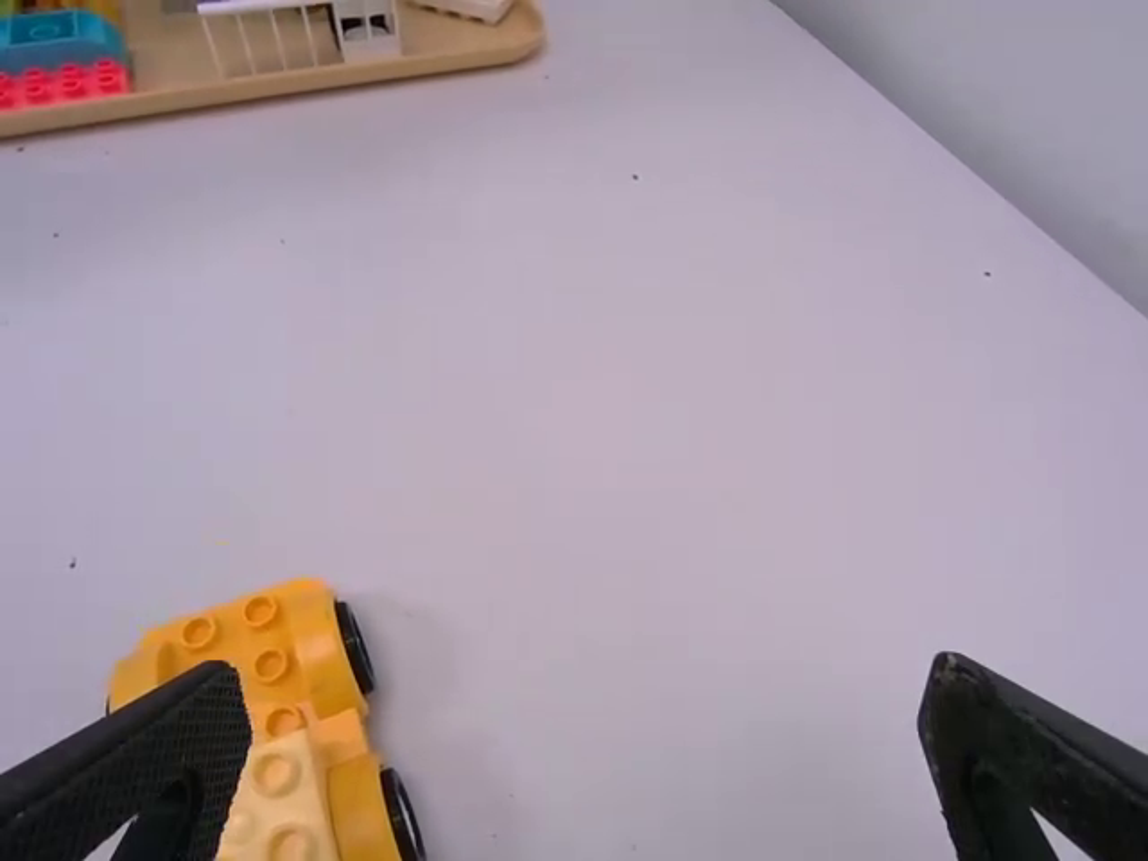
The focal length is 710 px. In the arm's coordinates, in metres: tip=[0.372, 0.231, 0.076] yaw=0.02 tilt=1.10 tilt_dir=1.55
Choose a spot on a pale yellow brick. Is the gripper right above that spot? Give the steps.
Pale yellow brick: pixel (277, 790)
Spot straight below the gripper: (552, 830)
Gap right in the picture ≈ -0.062 m
Gap up in the picture ≈ 0.002 m
Picture right, in the arm's axes = (cos(yaw), sin(yaw)) = (cos(0.02), sin(0.02)) = (1.000, 0.020)
Picture up, in the arm's axes = (-sin(yaw), cos(yaw)) = (-0.020, 1.000)
Move = gap right * picture right + gap up * picture up = -0.062 * (1.000, 0.020) + 0.002 * (-0.020, 1.000) = (-0.062, 0.001) m
New position = tip + move = (0.372, 0.231) + (-0.062, 0.001) = (0.310, 0.232) m
Length of the move = sqrt((-0.062)^2 + 0.001^2) = 0.062 m
Lined up (within 0.02 m)? 0.062 >= 0.02, so no
